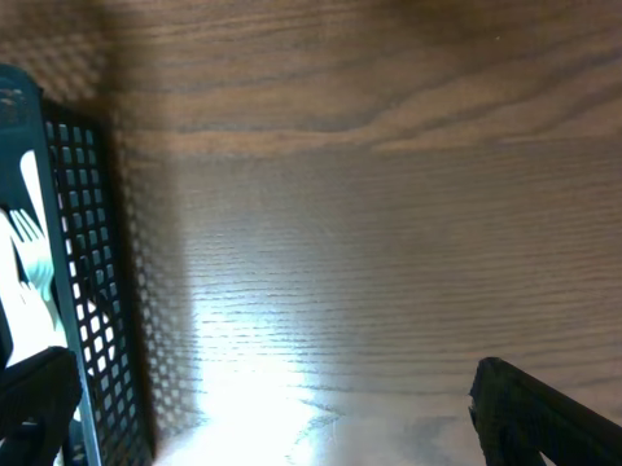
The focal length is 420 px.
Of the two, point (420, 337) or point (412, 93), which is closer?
point (412, 93)

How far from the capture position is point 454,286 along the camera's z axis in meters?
0.28

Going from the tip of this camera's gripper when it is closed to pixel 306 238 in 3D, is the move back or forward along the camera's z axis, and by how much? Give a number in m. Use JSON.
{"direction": "forward", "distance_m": 0.183}

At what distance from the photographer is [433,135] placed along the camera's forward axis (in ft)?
0.87

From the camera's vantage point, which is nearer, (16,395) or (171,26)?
(16,395)

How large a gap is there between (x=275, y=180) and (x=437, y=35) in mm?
130

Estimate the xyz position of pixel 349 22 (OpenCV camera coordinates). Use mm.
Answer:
(23, -127, 255)

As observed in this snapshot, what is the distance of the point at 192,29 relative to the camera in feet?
0.85

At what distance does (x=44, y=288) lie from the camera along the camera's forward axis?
0.898 ft

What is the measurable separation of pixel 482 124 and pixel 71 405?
25.6 cm

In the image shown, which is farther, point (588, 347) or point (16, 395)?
point (588, 347)

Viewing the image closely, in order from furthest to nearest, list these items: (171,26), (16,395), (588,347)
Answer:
(588,347)
(171,26)
(16,395)

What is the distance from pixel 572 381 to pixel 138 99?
33.7cm

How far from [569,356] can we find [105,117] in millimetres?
341

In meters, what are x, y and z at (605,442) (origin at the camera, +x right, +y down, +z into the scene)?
(0.043, 0.030, 0.065)

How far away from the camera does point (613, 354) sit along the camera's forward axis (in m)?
0.28

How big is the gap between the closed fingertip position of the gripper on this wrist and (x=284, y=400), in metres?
0.22

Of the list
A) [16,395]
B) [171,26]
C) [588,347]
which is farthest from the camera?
[588,347]

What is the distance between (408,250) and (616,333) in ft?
0.46

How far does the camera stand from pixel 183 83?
0.26m

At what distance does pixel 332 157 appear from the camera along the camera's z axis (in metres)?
0.27

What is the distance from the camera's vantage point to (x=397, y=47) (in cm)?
25.7

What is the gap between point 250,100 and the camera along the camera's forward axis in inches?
10.40

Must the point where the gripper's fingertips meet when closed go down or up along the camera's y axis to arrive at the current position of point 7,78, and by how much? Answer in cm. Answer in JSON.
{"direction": "up", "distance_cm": 10.6}

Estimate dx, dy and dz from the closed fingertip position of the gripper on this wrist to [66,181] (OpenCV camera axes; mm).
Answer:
(-122, -62, 119)

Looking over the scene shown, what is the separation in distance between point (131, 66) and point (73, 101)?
0.05 meters

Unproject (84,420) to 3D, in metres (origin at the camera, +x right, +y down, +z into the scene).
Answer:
(-0.118, 0.098, 0.209)
